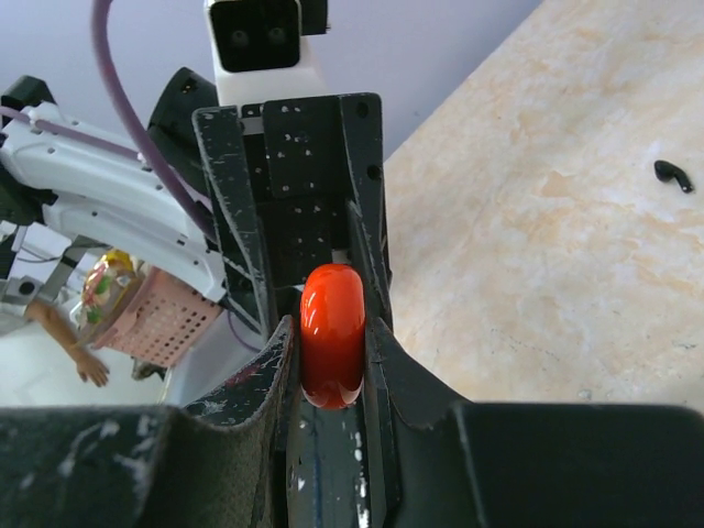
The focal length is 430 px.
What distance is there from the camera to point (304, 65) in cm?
22.2

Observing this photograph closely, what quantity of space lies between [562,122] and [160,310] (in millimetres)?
801

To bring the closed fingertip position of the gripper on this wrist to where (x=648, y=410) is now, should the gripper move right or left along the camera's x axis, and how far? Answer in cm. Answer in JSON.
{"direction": "right", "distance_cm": 2.7}

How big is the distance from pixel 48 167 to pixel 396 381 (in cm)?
39.9

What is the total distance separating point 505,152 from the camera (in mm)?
483

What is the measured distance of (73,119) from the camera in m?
0.366

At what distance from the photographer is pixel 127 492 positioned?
2.9cm

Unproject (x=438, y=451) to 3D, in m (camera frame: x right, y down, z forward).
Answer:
(0.006, 0.013, 0.031)

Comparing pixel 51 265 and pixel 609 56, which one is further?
pixel 51 265

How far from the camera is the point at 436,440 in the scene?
32 millimetres

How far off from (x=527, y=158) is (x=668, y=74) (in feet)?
0.432

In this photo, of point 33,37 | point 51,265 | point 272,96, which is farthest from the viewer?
point 51,265

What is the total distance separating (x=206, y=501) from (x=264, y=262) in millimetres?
163

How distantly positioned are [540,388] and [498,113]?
1.182ft

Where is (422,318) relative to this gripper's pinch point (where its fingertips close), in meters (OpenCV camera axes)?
(0.077, 0.032, 0.296)

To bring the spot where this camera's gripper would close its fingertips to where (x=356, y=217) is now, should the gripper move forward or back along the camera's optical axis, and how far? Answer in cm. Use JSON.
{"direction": "forward", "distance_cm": 5.3}

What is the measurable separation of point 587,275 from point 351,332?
0.269m

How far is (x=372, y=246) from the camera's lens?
0.635ft

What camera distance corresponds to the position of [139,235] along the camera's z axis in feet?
1.473

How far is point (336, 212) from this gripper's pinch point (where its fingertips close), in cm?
9.8

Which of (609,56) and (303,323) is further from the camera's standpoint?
(609,56)

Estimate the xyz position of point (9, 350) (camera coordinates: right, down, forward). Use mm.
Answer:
(-1736, 420, 2159)

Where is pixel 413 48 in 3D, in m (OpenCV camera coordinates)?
(0.095, -0.339, 0.664)

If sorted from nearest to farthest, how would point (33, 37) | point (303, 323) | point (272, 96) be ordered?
point (303, 323), point (272, 96), point (33, 37)

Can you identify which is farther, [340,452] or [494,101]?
[494,101]

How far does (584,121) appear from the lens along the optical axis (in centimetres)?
41.4

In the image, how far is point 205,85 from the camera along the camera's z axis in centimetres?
28.0
